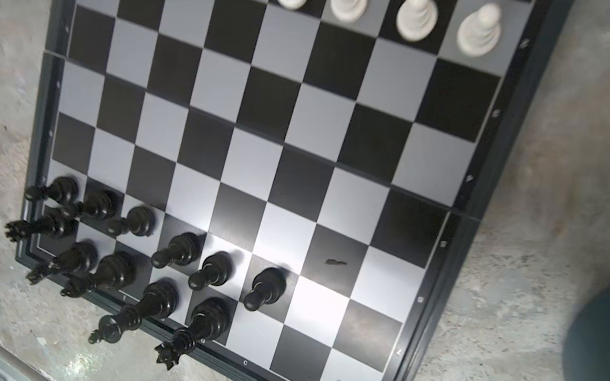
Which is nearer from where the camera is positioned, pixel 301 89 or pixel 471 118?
pixel 471 118

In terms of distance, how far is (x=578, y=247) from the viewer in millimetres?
160

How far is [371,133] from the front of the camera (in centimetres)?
16.3

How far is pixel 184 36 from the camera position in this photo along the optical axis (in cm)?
18.6

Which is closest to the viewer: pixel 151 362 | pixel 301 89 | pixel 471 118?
pixel 471 118

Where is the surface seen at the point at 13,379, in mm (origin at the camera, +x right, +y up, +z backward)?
(-225, -137, -276)

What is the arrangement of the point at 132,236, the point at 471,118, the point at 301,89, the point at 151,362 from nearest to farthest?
1. the point at 471,118
2. the point at 301,89
3. the point at 132,236
4. the point at 151,362

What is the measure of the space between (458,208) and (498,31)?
2.73 inches

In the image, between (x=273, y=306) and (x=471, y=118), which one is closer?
(x=471, y=118)

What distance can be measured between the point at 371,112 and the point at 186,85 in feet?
0.319

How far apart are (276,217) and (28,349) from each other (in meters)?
0.235

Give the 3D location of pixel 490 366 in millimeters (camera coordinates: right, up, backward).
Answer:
(96, -85, -175)

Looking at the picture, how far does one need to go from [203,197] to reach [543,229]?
171 millimetres

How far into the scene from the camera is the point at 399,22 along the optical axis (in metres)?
0.152

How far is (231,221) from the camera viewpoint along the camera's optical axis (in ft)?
0.615

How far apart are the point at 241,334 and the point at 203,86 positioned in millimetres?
125

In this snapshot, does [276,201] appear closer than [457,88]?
No

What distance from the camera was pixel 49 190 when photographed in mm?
205

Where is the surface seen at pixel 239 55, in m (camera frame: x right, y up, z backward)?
(-0.033, 0.062, -0.178)

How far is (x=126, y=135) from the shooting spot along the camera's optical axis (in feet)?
0.663

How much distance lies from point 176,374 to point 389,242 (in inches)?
6.65

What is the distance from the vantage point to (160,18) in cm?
18.9

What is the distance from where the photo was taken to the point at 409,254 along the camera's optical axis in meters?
0.162
